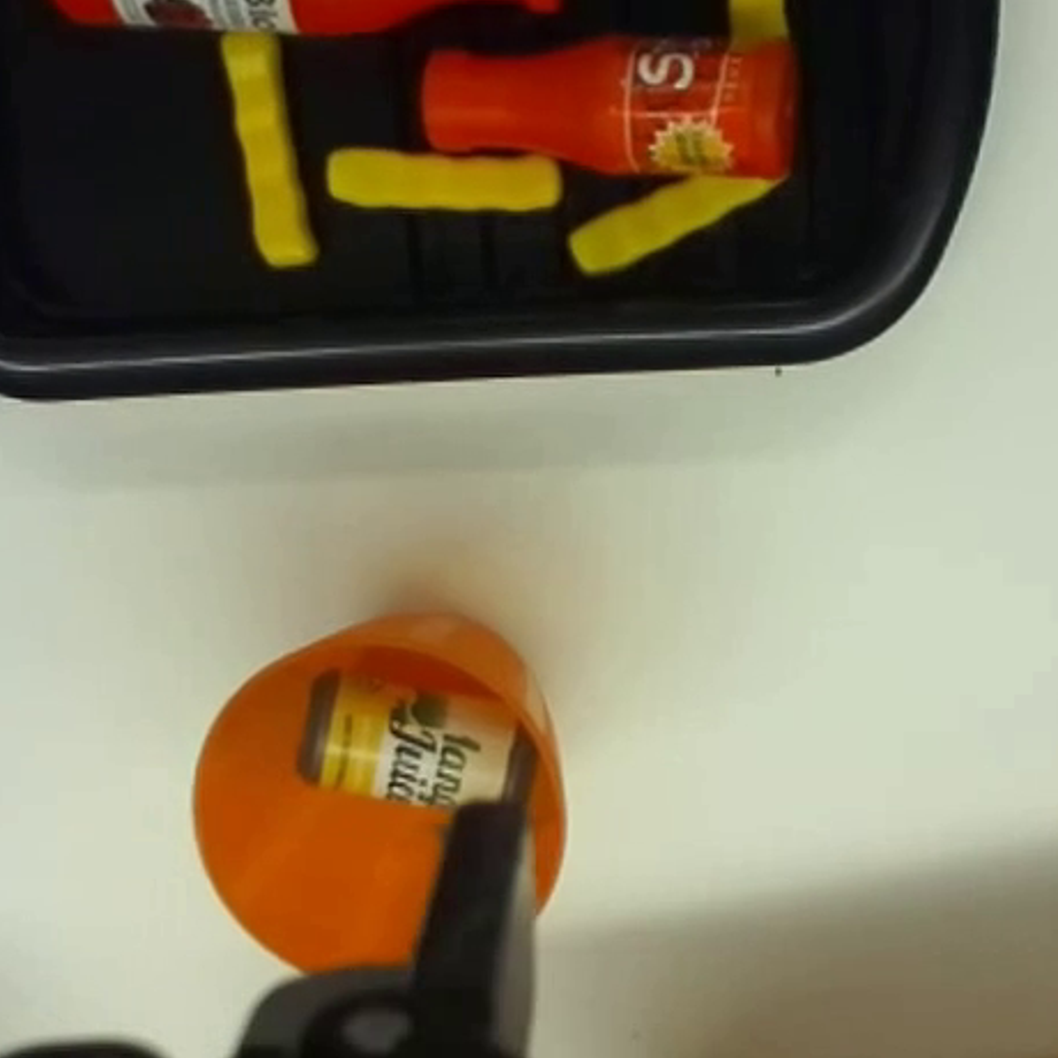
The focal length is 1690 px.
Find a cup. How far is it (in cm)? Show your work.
Position in the image: (300, 847)
Endpoints: (203, 862), (548, 728)
Span in the image = sqrt((548 - 203)**2 + (862 - 728)**2) = 370 px
Actual span ~ 8.1 cm
Distance = focal length * actual span / span in the image = 1690 * 8.1 / 370 = 37.0 cm
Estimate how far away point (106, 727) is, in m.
0.432
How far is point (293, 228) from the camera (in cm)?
38.7
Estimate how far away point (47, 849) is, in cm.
44.2
